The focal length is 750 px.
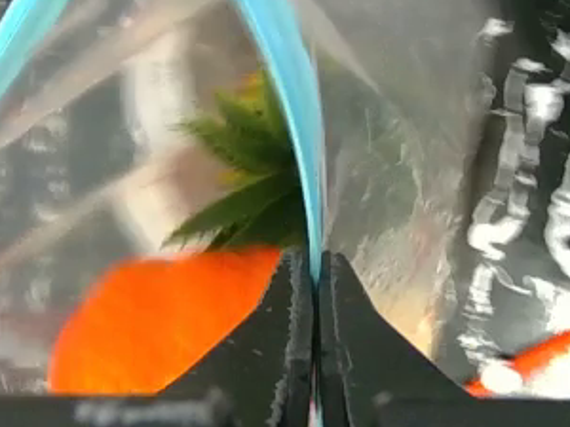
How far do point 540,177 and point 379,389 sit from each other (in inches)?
12.81

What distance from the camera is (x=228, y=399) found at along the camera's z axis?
0.262 feet

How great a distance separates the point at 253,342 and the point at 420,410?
0.210 ft

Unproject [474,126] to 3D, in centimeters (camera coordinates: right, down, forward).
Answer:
(10.1, -4.7, 39.0)

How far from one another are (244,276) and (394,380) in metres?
0.061

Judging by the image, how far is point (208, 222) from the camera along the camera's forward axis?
147 millimetres

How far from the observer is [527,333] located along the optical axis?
0.393 m

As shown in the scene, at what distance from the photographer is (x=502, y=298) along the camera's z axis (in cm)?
39.6

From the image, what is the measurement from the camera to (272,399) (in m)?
0.078

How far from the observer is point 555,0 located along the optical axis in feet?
1.199

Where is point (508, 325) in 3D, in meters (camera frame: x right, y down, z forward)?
(0.120, 0.060, 0.397)

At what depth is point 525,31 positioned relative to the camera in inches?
14.69

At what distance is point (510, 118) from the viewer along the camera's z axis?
0.382m

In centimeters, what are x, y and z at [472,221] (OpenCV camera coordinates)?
(10.1, 0.4, 39.7)

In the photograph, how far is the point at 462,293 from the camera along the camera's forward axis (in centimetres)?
40.4
